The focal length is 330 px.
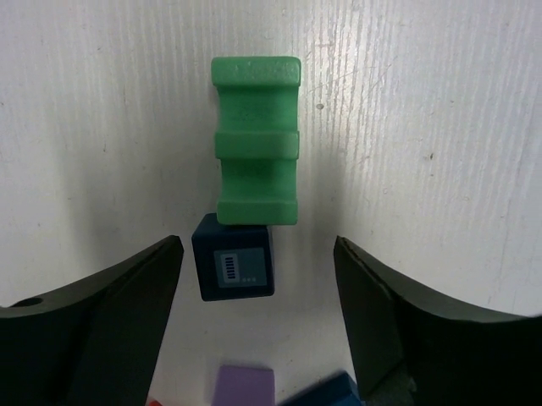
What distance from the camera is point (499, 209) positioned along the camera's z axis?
152 millimetres

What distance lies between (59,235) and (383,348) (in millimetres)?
151

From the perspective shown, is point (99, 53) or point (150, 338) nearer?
point (150, 338)

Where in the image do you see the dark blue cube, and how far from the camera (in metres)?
[234,267], 0.128 metres

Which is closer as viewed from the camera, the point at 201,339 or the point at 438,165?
the point at 438,165

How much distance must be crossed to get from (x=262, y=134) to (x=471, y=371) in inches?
3.56

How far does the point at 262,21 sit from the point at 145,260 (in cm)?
10.2

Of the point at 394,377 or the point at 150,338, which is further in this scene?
the point at 150,338

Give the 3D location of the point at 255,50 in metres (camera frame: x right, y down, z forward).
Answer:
(-0.006, -0.064, 0.135)

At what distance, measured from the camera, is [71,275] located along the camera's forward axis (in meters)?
0.163

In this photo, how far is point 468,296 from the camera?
0.539 ft

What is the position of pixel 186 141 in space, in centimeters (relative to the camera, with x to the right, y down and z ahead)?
(-3.7, -2.9, 14.5)

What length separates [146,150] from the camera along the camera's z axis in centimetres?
14.6

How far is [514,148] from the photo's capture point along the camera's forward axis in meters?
0.144

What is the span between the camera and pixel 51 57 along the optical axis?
0.136 metres

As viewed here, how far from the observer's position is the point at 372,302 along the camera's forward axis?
0.318 feet

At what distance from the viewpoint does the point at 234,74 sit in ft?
0.368

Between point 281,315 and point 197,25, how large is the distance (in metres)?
0.137
